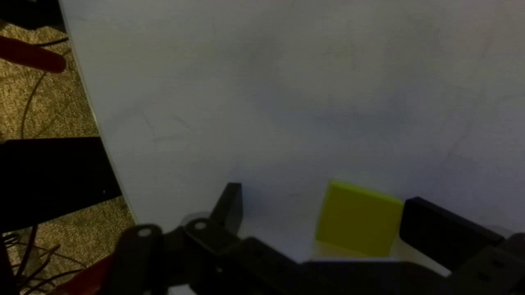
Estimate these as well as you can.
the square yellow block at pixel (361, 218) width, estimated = 35mm
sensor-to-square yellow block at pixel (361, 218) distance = 139mm
